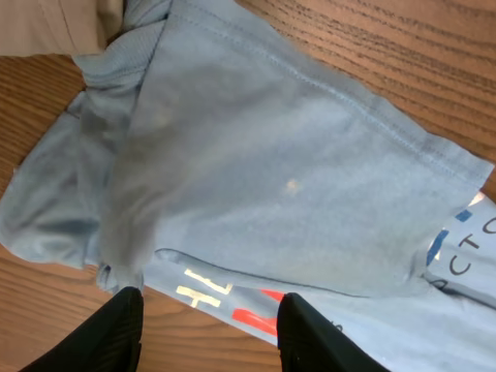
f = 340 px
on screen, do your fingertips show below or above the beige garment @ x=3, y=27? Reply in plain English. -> In the picture, the fingertips are below the beige garment @ x=3, y=27.
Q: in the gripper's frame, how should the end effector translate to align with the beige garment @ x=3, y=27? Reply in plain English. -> 8.1 cm to the left and 7.1 cm up to line up with the beige garment.
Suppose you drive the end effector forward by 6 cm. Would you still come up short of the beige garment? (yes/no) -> Yes
